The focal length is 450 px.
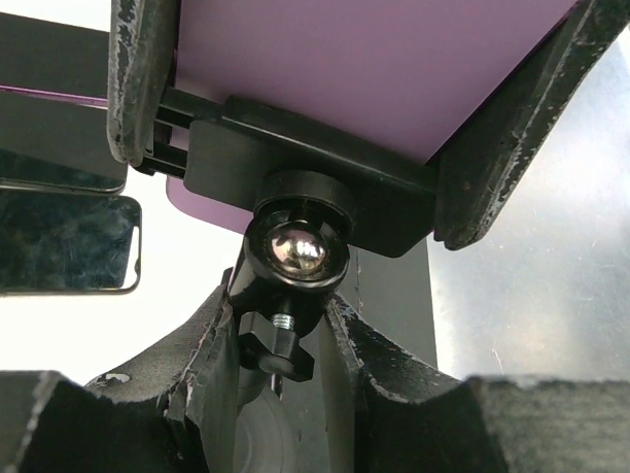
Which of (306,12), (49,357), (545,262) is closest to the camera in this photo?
(306,12)

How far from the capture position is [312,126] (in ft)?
0.327

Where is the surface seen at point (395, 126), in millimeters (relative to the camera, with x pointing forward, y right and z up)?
(102, 18, 25)

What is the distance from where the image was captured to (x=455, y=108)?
0.098 meters

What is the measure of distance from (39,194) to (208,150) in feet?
0.815

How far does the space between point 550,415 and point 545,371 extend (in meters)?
0.426

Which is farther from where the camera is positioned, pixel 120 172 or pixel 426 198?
pixel 120 172

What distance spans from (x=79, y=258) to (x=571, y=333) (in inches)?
16.84

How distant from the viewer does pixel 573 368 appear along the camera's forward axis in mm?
414

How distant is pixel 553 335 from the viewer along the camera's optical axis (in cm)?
42.0

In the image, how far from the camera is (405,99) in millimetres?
97

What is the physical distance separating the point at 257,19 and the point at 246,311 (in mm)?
65

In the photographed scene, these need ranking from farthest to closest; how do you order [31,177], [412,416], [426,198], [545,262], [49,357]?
[545,262], [31,177], [49,357], [426,198], [412,416]

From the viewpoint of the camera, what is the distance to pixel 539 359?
1.324 ft

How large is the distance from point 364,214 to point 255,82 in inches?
1.61

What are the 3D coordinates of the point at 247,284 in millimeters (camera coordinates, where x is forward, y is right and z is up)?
(103, -16, -11)

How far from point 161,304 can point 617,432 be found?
0.976ft

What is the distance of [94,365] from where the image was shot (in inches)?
10.59

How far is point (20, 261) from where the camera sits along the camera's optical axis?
27.0 cm

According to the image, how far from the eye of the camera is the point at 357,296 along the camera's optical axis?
0.359m

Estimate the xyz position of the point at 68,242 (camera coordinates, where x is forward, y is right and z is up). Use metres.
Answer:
(0.286, -0.164, -0.004)

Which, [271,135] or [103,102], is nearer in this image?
[271,135]
